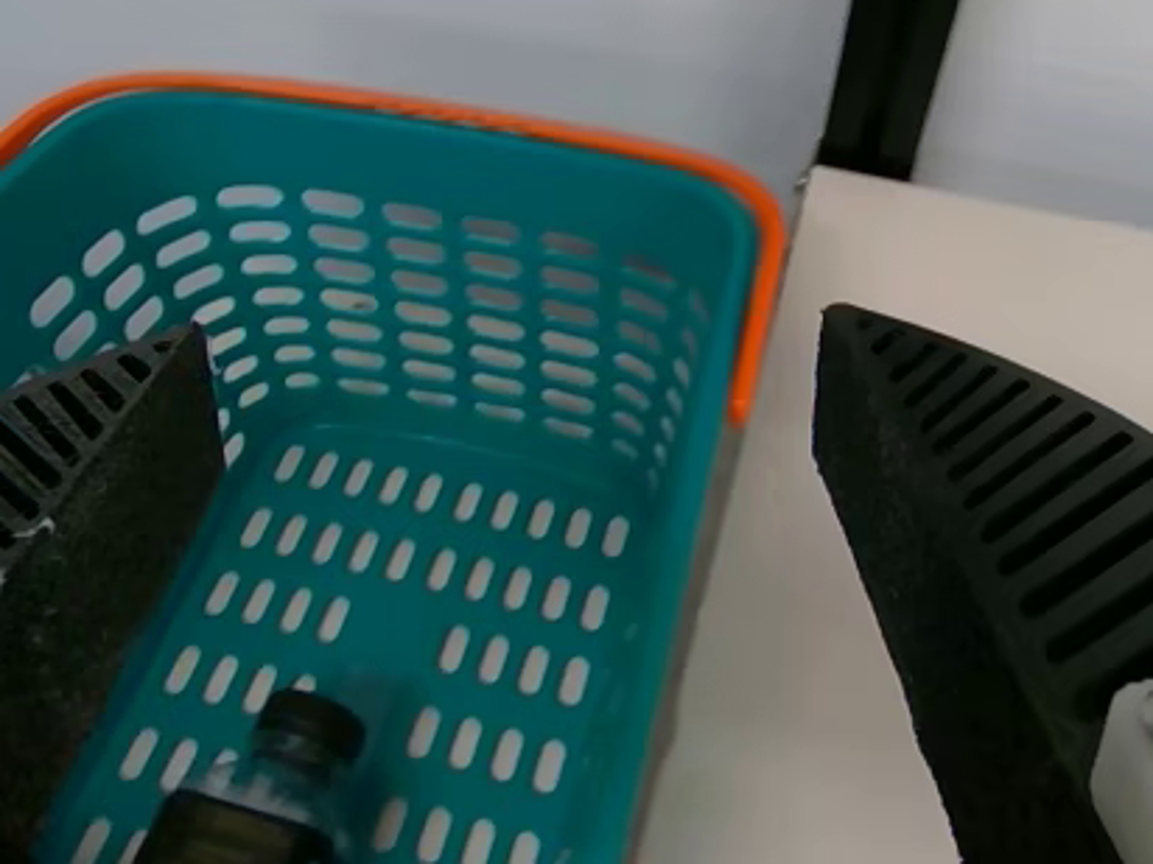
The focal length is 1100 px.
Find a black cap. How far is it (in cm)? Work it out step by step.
Pixel: (309, 717)
Edges: (267, 702), (361, 739)
Apparent span = sqrt((361 - 267)**2 + (739 - 702)**2) = 101 px
Real span ~ 3.8 cm
Distance = focal length * real span / apparent span = 1100 * 3.8 / 101 = 41.4 cm
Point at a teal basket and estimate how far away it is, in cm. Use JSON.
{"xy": [477, 328], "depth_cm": 49.1}
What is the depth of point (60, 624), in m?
0.097
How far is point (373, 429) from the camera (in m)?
0.551
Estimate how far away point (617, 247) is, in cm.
43.2
